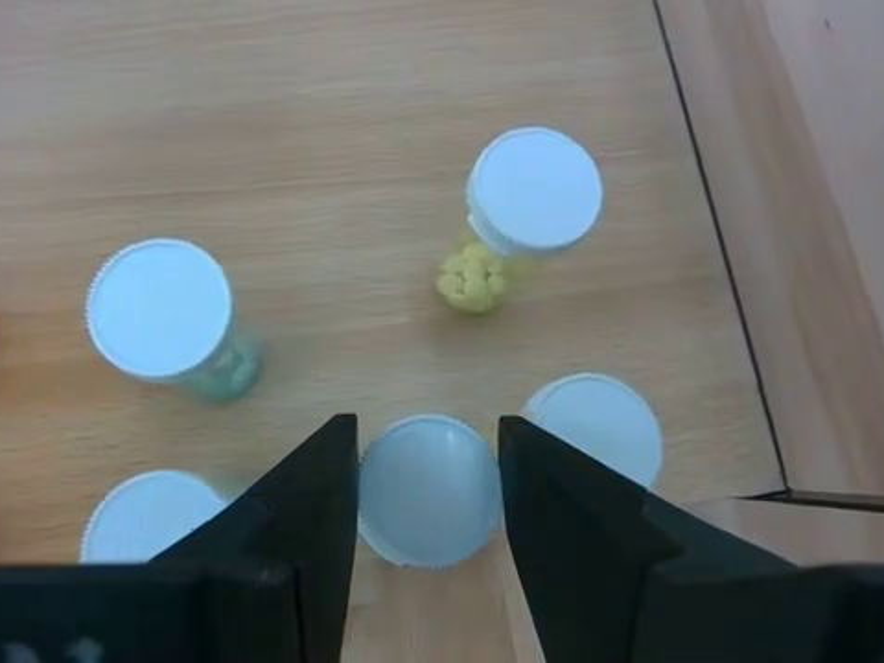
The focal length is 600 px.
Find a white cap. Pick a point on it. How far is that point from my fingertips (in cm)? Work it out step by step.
Where the fingertips would meet: at (430, 441), depth ≈ 11.0 cm
White cap: at (430, 481), depth ≈ 10.6 cm
Forward = object depth - fingertip depth = 10.6 - 11.0 = -0.4 cm
Right of the fingertips ≈ 0.0 cm
Down from the fingertips ≈ 0.7 cm
Straight-line distance = √(forward² + right² + down²) = √((-0.4)² + 0.0² + 0.7²) = 0.8 cm
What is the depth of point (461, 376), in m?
0.17
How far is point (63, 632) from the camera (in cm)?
3.6
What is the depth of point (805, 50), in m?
0.26
